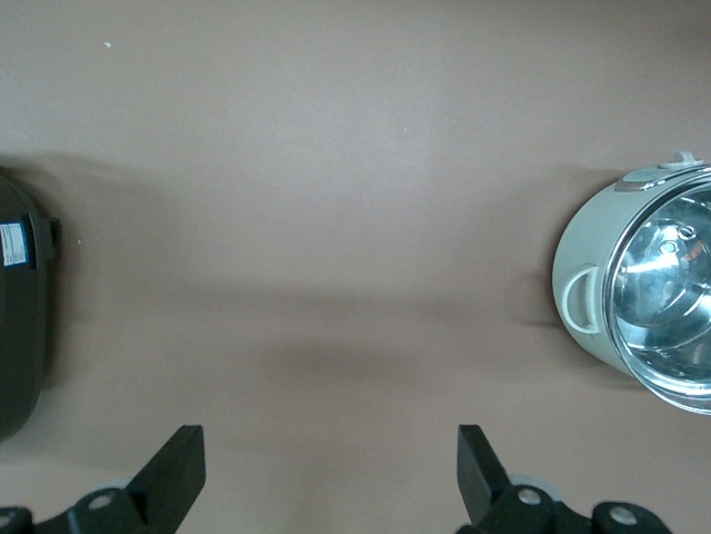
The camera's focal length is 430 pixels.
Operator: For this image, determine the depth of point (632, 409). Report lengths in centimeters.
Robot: ~59.2 centimeters
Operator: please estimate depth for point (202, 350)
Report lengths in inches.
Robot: ~22.6 inches
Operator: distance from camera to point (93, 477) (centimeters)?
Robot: ~59.9 centimeters
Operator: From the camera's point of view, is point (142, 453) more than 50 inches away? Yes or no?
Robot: no
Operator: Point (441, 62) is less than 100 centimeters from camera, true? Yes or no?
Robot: yes
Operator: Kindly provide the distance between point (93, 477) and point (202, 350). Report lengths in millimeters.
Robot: ~246 millimeters
